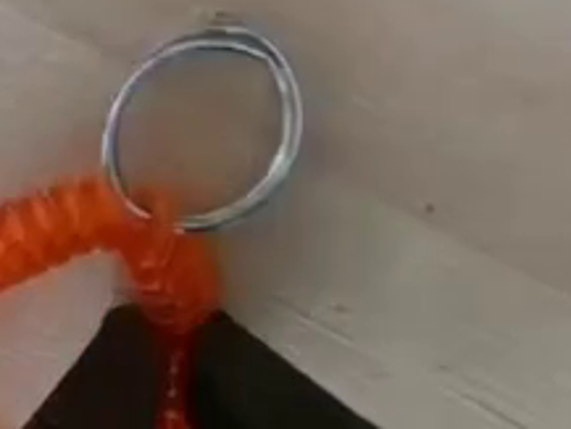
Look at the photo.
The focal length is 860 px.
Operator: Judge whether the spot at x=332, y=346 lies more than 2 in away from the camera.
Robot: yes
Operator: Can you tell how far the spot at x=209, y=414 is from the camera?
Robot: It's 86 mm away.
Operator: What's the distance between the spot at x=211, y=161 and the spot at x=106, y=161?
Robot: 11 mm
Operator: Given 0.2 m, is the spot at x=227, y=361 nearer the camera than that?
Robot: yes
